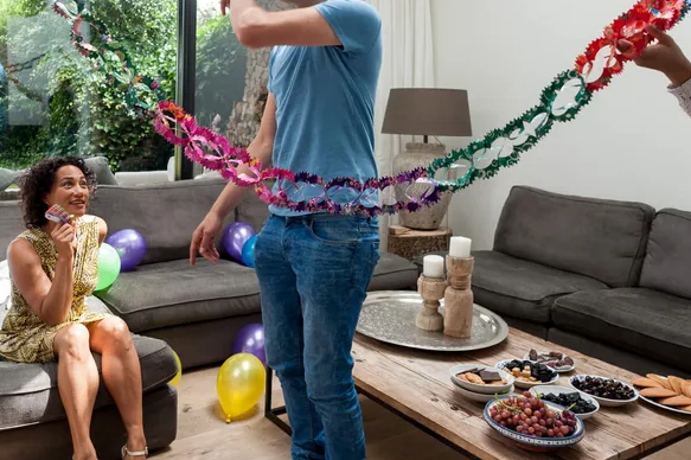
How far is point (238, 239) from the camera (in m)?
3.793
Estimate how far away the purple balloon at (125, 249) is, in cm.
349.2
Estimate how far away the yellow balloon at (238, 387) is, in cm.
268.6
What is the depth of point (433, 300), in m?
2.604
